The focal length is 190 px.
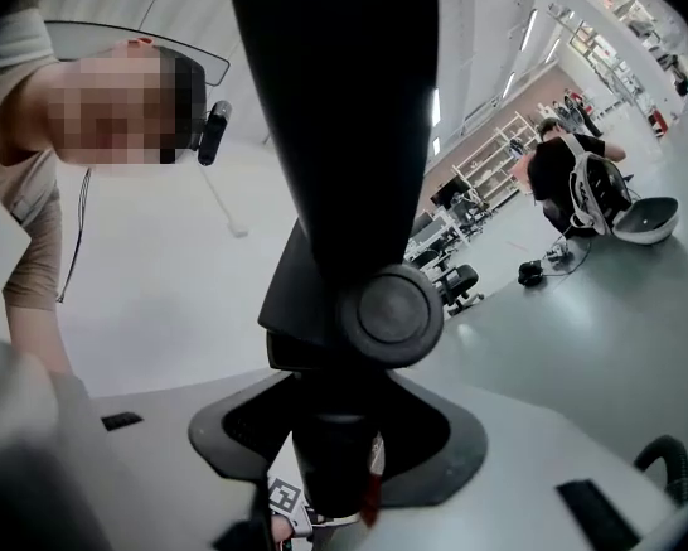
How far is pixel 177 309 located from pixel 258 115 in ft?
6.44

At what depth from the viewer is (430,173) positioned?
565.6cm

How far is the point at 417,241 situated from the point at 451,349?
354.0 centimetres

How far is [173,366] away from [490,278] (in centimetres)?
288.4

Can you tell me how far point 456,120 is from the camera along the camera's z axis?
3949 millimetres

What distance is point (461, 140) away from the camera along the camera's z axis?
4872mm

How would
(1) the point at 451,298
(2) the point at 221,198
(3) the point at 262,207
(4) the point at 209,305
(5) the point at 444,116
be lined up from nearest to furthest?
(4) the point at 209,305, (2) the point at 221,198, (3) the point at 262,207, (1) the point at 451,298, (5) the point at 444,116

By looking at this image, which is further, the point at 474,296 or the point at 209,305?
the point at 474,296

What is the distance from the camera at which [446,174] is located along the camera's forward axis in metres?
5.42

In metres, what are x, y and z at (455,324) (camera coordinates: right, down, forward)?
(0.862, 0.380, 1.328)

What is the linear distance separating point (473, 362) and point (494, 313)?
42.7cm

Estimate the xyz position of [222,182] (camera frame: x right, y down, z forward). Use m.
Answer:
(-0.798, -0.614, 1.049)

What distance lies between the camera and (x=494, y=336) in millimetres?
889

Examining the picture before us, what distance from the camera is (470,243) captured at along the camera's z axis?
4.12 m

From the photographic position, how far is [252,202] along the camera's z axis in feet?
3.79

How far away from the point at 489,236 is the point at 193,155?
4.90 m

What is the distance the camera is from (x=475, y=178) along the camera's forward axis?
500.6cm

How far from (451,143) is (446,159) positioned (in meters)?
0.61

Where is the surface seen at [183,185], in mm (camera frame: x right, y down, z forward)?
(-892, -498, 809)

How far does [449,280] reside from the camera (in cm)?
162.4

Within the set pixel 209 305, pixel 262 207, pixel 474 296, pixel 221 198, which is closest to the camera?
pixel 209 305

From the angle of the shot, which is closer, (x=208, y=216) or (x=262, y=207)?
(x=208, y=216)

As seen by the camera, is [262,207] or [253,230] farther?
[262,207]
